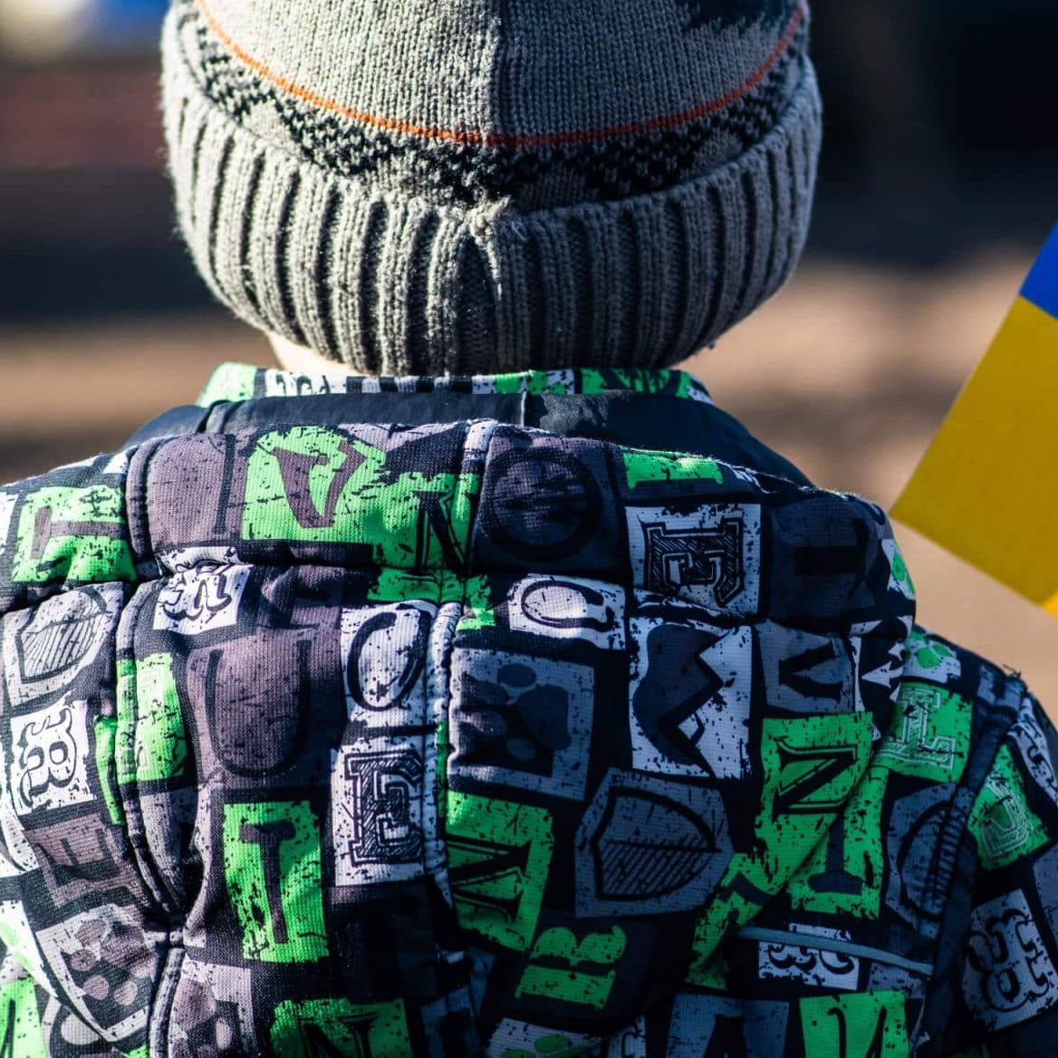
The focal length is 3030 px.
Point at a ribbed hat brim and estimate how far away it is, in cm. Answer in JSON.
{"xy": [481, 257], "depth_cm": 88.9}
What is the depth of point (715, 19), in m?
0.898
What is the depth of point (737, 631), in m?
0.852
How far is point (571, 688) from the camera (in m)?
0.839
